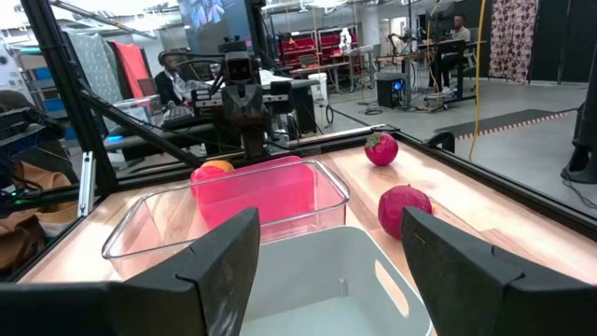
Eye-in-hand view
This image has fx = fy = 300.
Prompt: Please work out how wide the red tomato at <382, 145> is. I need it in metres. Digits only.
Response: 0.065

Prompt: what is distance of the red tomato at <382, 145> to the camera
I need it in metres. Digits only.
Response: 0.610

